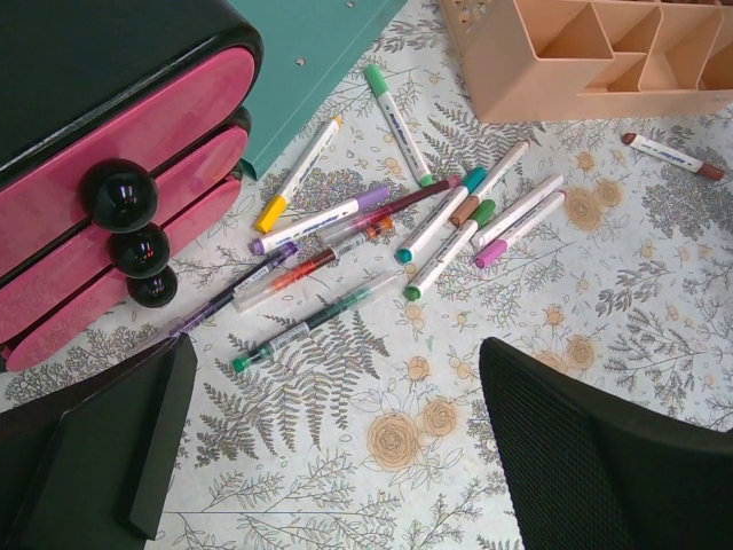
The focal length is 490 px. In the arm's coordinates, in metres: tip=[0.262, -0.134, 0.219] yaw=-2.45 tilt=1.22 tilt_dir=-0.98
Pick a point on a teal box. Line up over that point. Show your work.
Teal box: at (320, 33)
Spot straight below the gripper: (257, 401)
Offset right in the image ~ 0.032 m
Offset up in the image ~ 0.311 m
Image right, in the arm's axes = (cos(yaw), sin(yaw)) = (cos(-2.45), sin(-2.45)) = (-0.770, -0.638)
Image up, in the arm's axes = (-sin(yaw), cos(yaw)) = (0.638, -0.770)
Move = offset right * image right + offset up * image up = 0.032 * (-0.770, -0.638) + 0.311 * (0.638, -0.770) = (0.174, -0.260) m
Target = tip + move = (0.262, -0.134) + (0.174, -0.260) = (0.436, -0.394) m
Distance to move = sqrt(0.174**2 + (-0.260)**2) = 0.313 m
Lined up already (within 0.02 m)? 0.313 >= 0.02, so no
